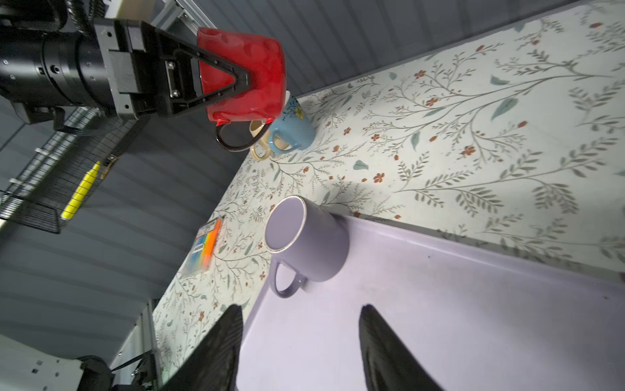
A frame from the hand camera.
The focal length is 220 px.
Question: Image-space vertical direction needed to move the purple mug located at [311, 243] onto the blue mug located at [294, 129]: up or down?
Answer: up

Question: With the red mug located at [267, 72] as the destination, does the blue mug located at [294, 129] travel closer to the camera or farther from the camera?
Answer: closer

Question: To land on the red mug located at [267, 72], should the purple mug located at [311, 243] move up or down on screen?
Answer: up

